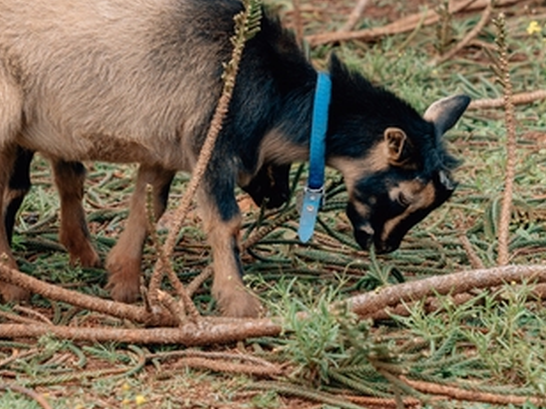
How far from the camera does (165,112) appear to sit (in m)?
5.03

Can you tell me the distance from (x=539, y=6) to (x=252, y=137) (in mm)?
4019

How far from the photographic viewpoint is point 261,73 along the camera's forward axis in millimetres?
5094

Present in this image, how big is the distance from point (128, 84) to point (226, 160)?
1.47 ft

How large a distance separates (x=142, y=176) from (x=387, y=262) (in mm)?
1024

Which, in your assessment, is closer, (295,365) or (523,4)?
(295,365)

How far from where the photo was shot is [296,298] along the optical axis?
204 inches

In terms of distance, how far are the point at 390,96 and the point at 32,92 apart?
1323 millimetres

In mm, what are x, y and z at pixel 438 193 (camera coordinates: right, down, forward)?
(596, -39, 5168)

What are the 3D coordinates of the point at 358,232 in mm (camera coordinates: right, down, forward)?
(320, 106, 5334)

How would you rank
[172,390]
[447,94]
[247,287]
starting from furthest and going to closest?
[447,94] > [247,287] > [172,390]

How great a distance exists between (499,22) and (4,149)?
1902 mm

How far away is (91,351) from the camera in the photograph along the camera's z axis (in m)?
4.60

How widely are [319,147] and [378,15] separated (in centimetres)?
365

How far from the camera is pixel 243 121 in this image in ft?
16.5

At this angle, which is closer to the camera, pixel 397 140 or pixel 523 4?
pixel 397 140

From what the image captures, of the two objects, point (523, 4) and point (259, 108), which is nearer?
point (259, 108)

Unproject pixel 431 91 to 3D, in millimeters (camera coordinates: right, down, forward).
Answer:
(813, -586, 7353)

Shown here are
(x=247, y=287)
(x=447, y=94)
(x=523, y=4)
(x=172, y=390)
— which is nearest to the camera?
(x=172, y=390)

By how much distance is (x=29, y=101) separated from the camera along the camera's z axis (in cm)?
502

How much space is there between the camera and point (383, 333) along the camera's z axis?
4.83 metres

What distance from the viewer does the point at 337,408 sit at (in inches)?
169

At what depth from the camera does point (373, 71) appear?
739cm
